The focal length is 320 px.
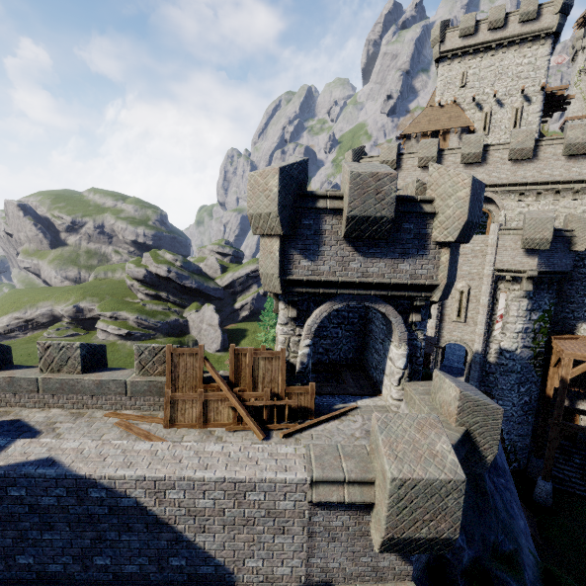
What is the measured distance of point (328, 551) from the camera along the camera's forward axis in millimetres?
6227

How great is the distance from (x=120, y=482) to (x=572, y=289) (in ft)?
91.9

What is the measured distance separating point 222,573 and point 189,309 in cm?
5969

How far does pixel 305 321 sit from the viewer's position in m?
10.3

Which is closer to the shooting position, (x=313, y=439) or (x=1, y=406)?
(x=313, y=439)

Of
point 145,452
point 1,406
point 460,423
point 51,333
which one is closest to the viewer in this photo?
point 145,452

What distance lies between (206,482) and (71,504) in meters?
2.59

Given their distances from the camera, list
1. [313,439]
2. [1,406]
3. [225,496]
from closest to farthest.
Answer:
[225,496] → [313,439] → [1,406]

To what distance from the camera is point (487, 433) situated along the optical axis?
7.87 m

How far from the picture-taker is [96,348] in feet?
35.2

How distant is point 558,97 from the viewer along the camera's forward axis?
1292 inches

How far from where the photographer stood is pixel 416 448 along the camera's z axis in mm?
5781

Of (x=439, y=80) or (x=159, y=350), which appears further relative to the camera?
(x=439, y=80)

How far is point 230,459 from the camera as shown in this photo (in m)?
6.35

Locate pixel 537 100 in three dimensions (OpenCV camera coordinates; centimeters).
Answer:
(2378, -1875, 3118)

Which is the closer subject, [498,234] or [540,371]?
[498,234]

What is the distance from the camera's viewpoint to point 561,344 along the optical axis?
19366 mm

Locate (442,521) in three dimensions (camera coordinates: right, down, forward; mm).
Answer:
(2606, 3991, 5437)

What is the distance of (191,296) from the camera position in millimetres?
65027

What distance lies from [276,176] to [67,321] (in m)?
64.6

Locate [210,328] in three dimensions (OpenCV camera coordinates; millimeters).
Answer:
(-15261, 6662, 58707)

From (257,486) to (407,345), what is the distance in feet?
21.2

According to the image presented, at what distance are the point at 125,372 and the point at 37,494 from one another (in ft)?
15.3
